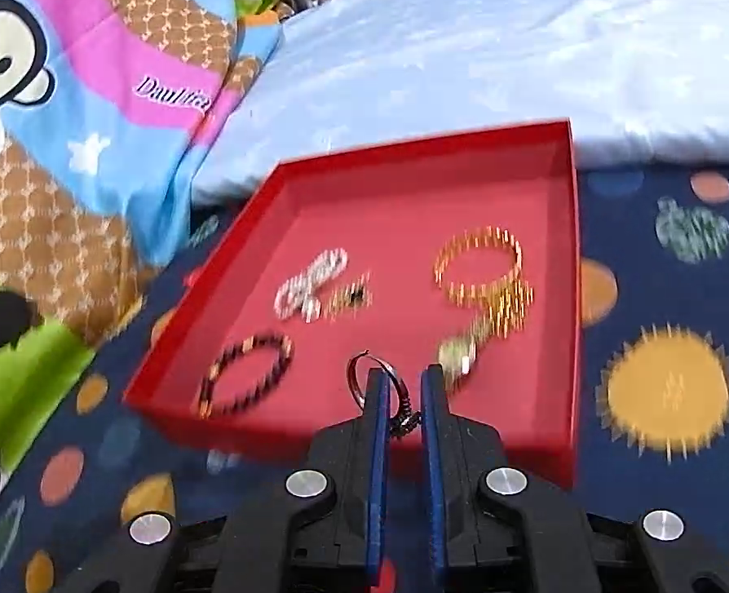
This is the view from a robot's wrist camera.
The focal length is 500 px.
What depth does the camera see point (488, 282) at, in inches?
11.8

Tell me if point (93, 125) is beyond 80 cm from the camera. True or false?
False.

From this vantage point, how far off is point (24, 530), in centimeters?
28.0

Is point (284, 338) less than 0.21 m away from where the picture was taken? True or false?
False.

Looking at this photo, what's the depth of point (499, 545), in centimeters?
6.7

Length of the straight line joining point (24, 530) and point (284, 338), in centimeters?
25.3

